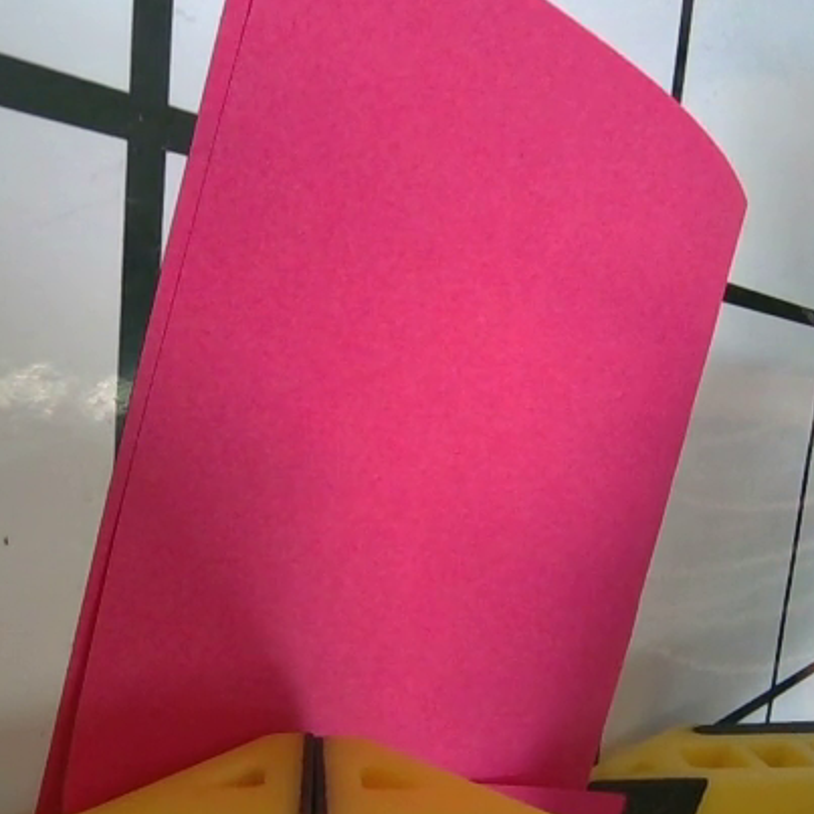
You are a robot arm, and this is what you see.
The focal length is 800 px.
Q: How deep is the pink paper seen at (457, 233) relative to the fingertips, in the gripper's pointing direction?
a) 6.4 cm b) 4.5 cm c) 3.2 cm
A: c
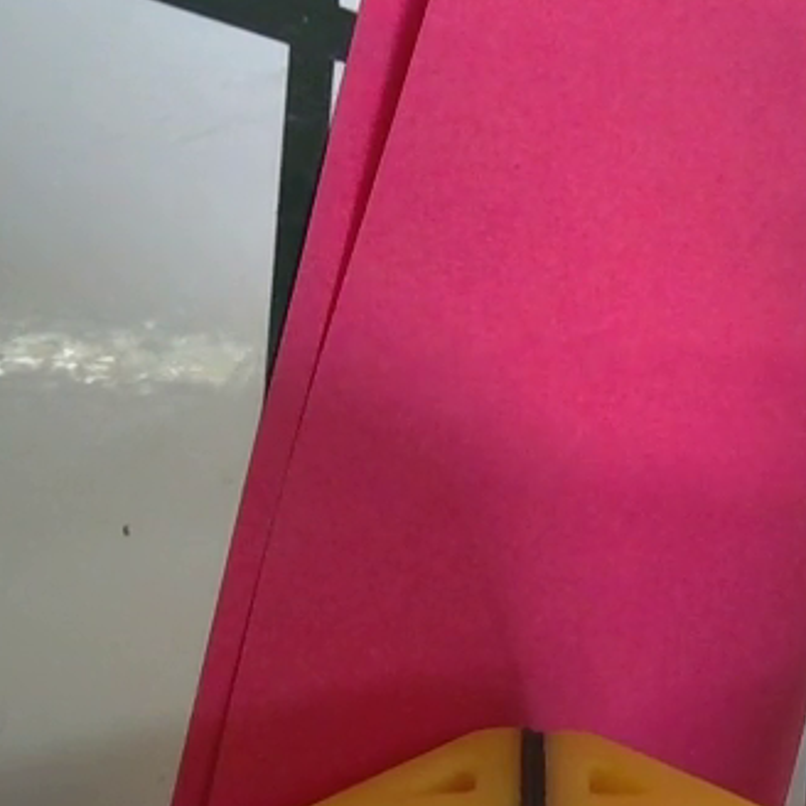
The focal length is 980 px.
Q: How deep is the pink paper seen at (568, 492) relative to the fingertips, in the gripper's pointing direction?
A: 1.6 cm
